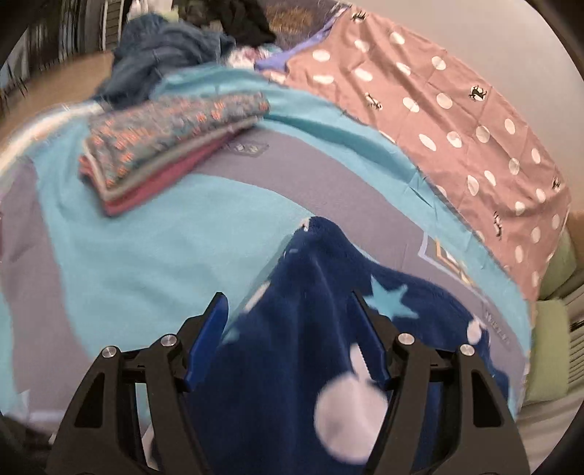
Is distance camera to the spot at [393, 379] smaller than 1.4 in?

Nope

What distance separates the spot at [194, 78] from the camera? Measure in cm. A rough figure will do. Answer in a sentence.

The range from the camera to the spot at [194, 78] is 45 cm.

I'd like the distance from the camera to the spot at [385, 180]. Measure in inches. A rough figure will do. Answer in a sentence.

From the lens, the spot at [385, 180] is about 18 in away.

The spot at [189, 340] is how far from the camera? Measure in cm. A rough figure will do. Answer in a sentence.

The spot at [189, 340] is at a depth of 7 cm.

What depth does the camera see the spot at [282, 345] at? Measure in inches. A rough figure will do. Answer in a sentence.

The spot at [282, 345] sits 5 in from the camera.

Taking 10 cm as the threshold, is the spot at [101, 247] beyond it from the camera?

Yep

